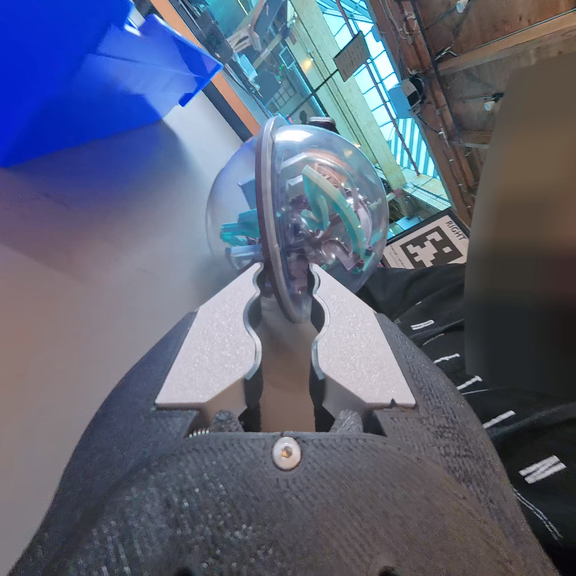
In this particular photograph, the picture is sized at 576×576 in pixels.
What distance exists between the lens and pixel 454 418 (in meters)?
0.060

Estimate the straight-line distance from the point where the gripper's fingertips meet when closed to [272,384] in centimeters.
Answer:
10.7

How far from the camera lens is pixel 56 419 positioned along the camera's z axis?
0.089 metres

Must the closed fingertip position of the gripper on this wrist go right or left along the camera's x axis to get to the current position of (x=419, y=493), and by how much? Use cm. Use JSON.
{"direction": "right", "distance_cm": 2.4}

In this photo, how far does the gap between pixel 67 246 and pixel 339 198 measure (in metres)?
0.154

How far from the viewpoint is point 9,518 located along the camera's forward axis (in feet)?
0.228

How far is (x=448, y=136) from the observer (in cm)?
472.2

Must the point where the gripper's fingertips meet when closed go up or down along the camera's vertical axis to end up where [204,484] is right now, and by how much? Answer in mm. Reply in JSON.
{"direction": "down", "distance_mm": 52}

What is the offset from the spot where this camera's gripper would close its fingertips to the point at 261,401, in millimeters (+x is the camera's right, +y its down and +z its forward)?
(-19, 99, 26)

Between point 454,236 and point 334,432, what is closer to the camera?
point 334,432

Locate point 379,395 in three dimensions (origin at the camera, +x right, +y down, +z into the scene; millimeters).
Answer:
(25, 29, 65)

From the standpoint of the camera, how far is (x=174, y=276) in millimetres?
178

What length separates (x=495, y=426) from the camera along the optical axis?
0.268m

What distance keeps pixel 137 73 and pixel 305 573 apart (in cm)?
22.1

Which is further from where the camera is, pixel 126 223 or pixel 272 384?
pixel 272 384

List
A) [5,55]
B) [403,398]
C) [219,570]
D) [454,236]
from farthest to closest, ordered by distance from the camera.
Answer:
1. [454,236]
2. [5,55]
3. [403,398]
4. [219,570]

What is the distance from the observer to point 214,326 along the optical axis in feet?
0.288

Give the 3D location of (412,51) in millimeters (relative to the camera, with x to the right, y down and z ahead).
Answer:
(2103, -3986, 4077)

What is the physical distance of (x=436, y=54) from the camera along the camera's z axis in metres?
3.980

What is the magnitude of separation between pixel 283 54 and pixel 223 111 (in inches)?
237.49

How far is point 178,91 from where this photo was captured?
259 mm

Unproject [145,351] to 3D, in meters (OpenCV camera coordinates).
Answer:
(-0.076, 0.034, 0.129)

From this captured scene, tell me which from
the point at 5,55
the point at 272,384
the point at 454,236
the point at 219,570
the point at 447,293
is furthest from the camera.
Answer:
the point at 454,236

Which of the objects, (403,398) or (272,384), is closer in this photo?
(403,398)

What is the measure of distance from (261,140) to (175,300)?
115 mm

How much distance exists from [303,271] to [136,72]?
5.99 inches

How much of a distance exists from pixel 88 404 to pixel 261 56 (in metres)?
6.650
